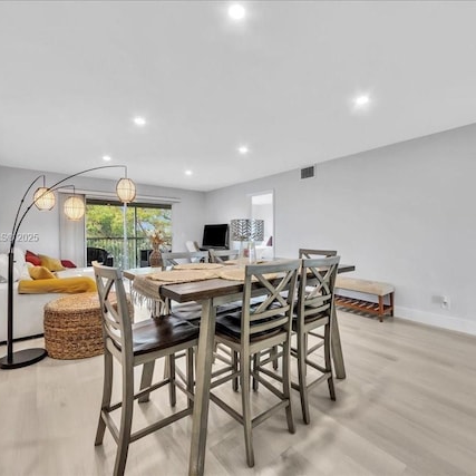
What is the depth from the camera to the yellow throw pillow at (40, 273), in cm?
318.9
